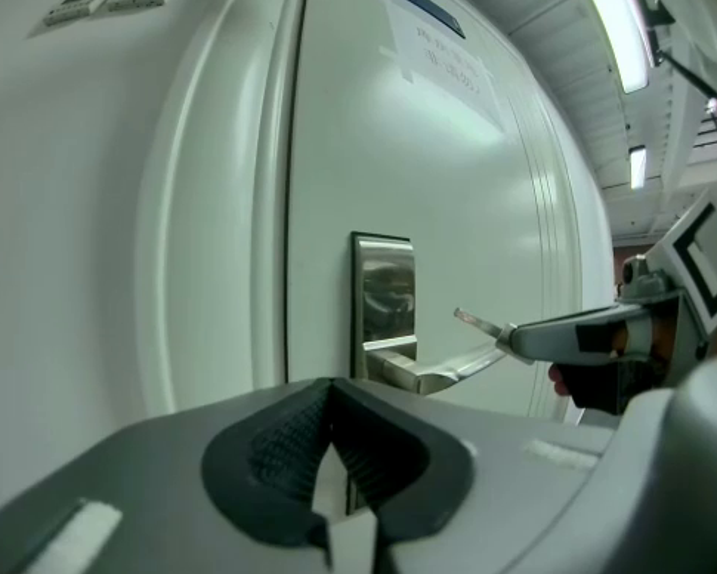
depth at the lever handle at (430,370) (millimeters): 175
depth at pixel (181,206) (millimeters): 119
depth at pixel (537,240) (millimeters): 432
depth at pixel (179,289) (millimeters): 121
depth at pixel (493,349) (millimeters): 216
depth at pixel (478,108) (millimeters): 331
